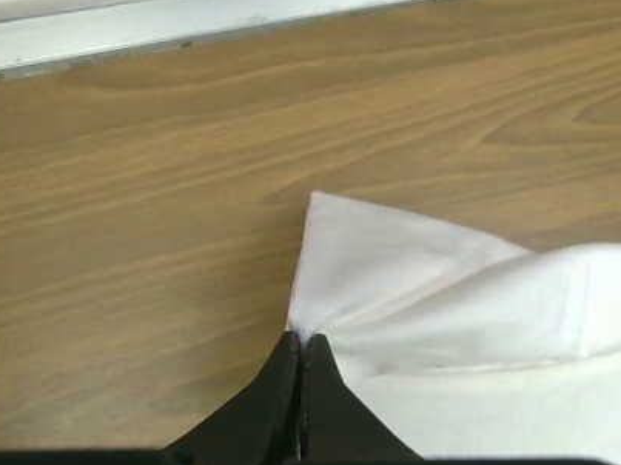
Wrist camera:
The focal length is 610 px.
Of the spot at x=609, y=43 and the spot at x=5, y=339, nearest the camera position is the spot at x=5, y=339.
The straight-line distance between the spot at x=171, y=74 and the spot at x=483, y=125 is 13.3cm.
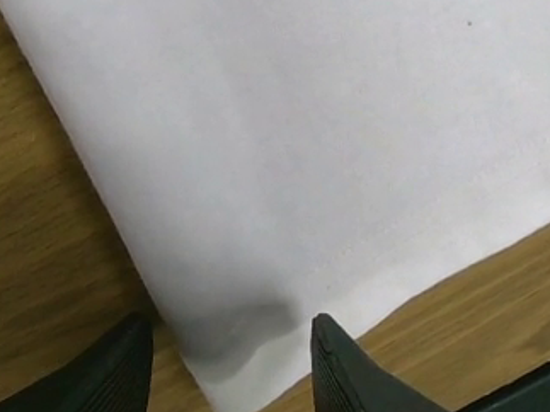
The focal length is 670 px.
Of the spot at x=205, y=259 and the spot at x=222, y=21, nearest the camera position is the spot at x=222, y=21.
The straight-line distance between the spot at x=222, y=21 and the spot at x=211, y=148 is 2.5cm.
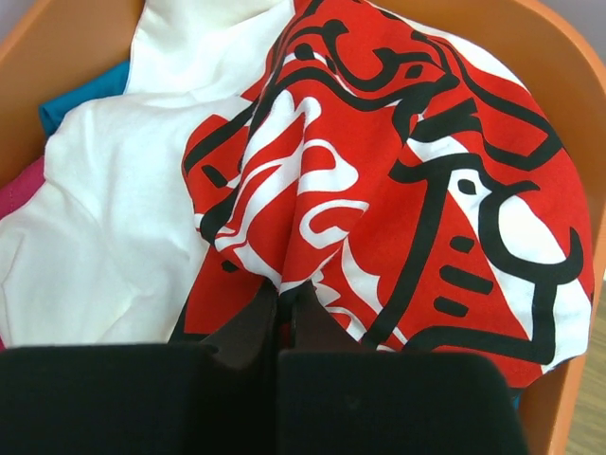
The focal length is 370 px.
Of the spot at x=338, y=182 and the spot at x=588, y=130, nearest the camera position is the spot at x=338, y=182.
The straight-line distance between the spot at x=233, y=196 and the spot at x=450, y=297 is 8.5cm.
